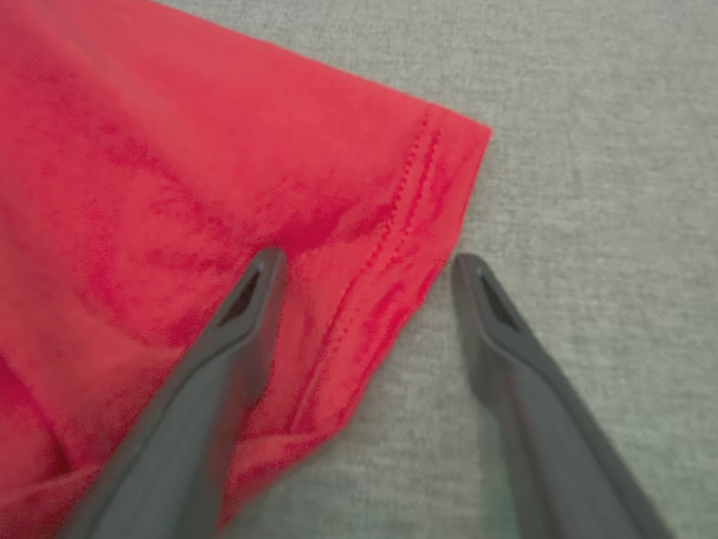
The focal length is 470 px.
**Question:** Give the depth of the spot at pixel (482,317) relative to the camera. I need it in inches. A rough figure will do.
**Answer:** I'd estimate 3 in.

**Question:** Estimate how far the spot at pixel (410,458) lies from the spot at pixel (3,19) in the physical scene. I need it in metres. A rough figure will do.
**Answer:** approx 0.16 m

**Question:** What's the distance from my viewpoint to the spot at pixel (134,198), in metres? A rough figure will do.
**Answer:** The depth is 0.11 m.

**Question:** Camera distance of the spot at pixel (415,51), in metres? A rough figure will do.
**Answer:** Somewhere near 0.14 m.

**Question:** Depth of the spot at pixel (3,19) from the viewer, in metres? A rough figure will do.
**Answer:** It's about 0.13 m away.

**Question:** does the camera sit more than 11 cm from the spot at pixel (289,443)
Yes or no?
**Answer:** No.

